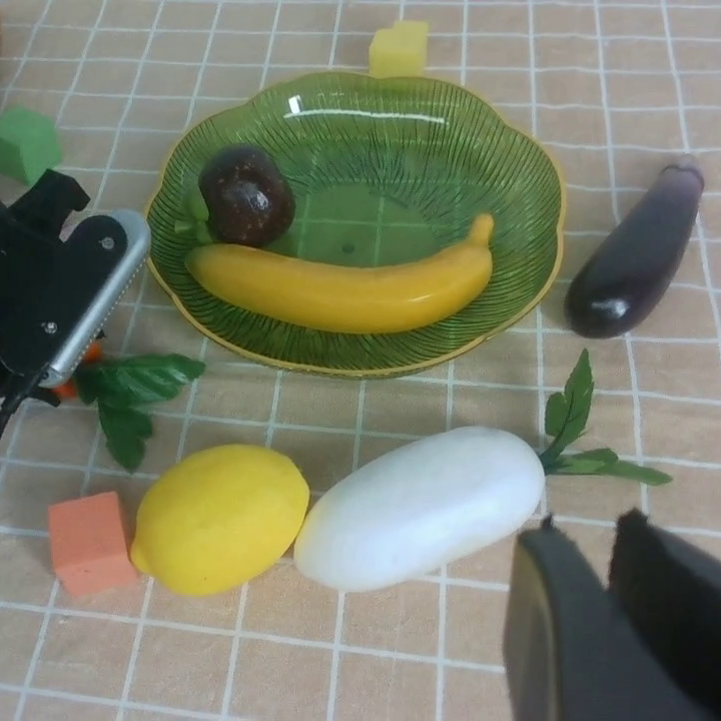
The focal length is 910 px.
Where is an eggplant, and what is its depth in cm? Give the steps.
Pixel: (621, 283)
Endpoints: (614, 228), (673, 277)
Apparent size = √((673 − 614)² + (277 − 228)²) = 77 px
Real size ≈ 4.4 cm
Depth = focal length × real size / apparent size = 910 × 4.4 / 77 = 52.0 cm
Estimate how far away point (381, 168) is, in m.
0.603
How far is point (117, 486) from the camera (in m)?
0.494
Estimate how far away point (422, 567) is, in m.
0.422
